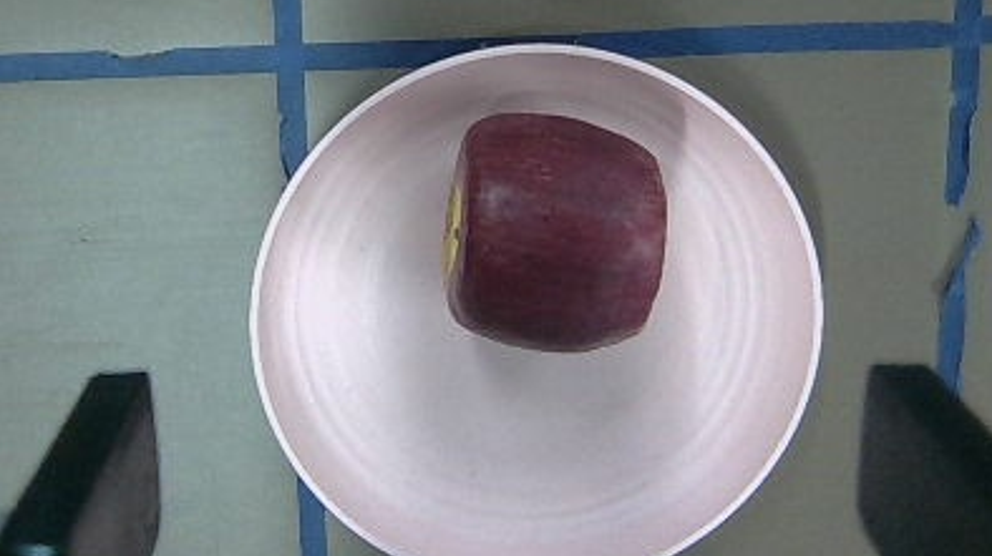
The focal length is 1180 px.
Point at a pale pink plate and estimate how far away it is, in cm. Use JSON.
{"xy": [527, 486], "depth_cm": 43.8}
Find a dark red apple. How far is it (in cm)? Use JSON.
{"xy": [560, 230], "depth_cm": 34.8}
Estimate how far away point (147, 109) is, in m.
0.422
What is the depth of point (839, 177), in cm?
42.8
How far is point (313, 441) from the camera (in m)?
0.423
